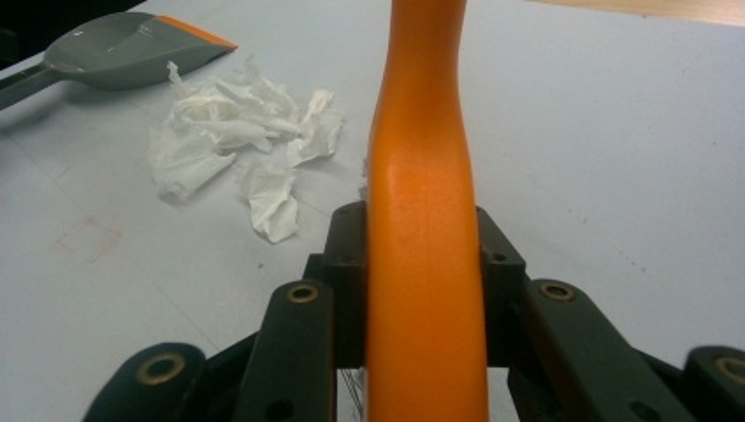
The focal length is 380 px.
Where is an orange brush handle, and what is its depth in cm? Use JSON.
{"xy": [426, 356], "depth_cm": 6.8}
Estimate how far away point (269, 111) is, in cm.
27.4
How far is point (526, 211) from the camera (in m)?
0.21
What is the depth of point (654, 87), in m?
0.26
